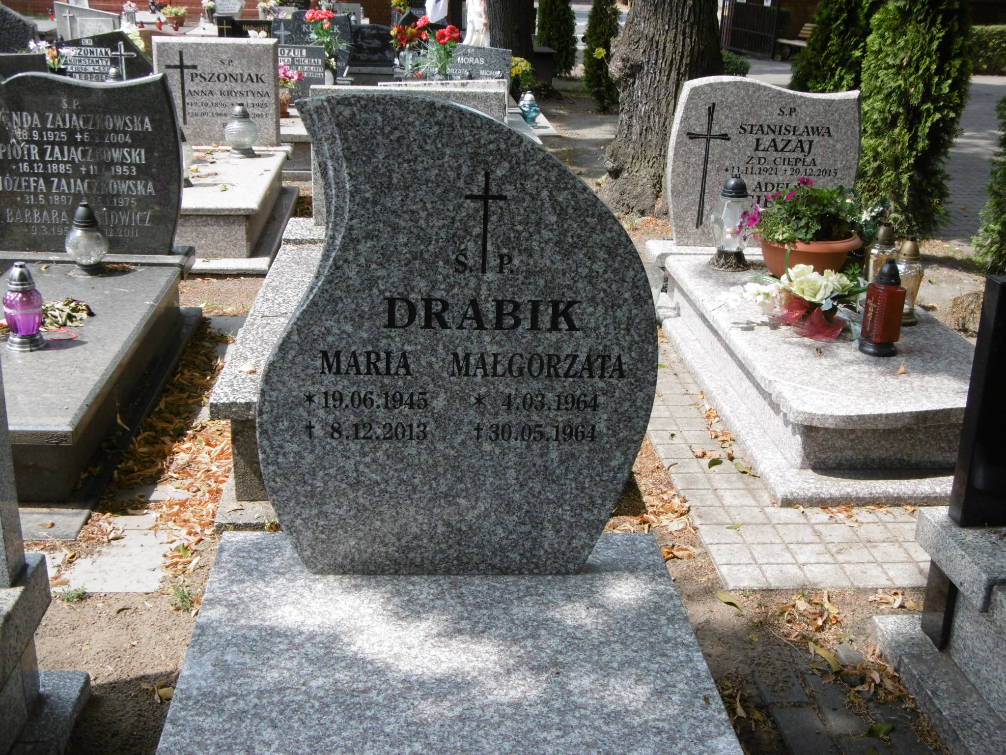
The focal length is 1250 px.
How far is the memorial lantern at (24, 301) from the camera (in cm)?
356.7
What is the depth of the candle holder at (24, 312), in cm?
356.7
